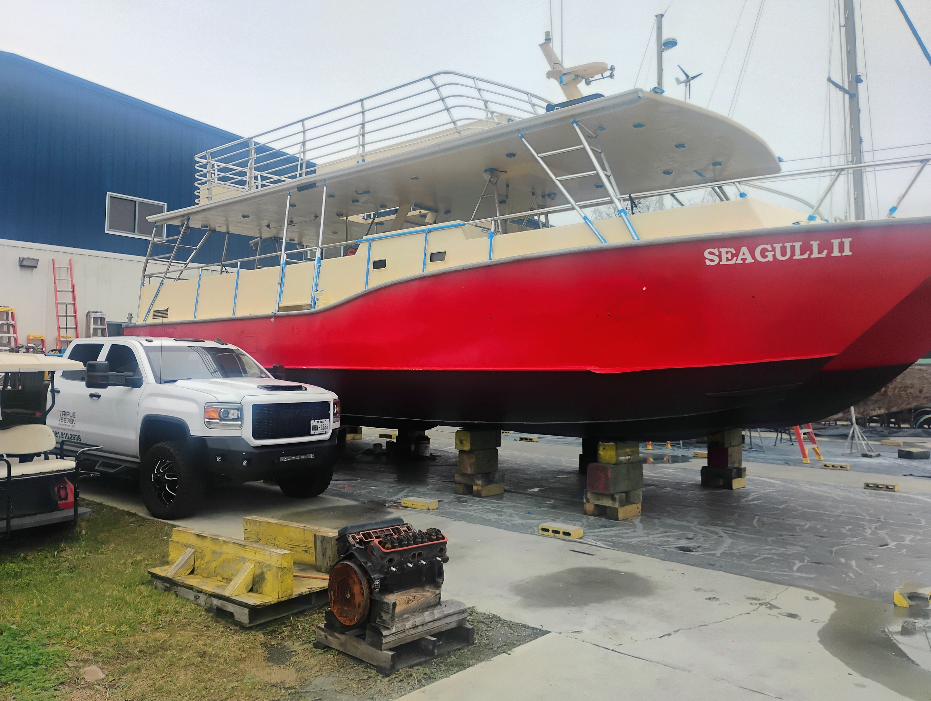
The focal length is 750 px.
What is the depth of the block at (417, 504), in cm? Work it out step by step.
Endpoints: (401, 501), (438, 505)
Actual size ~ 45.2 cm
Size in pixels = sqrt((438 - 401)**2 + (505 - 501)**2) = 37 px
Distance from the camera = focal length * actual size / size in pixels = 750 * 45.2 / 37 = 916.2 cm
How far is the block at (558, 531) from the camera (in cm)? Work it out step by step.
Endpoints: (537, 527), (583, 533)
Actual size ~ 46.7 cm
Size in pixels = sqrt((583 - 537)**2 + (533 - 527)**2) = 46 px
Distance from the camera = focal length * actual size / size in pixels = 750 * 46.7 / 46 = 761.4 cm
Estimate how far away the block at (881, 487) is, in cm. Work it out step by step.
Endpoints: (863, 485), (898, 488)
Actual size ~ 50.2 cm
Size in pixels = sqrt((898 - 863)**2 + (488 - 485)**2) = 35 px
Distance from the camera = focal length * actual size / size in pixels = 750 * 50.2 / 35 = 1075.7 cm
